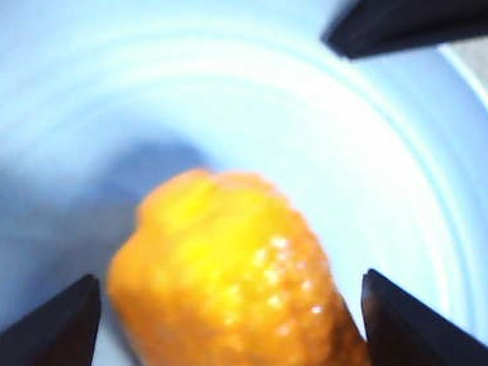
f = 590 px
Input: Where along the depth axis is the corn, counting from the camera?
a. 11.0 cm b. 15.5 cm c. 7.8 cm
Output: a
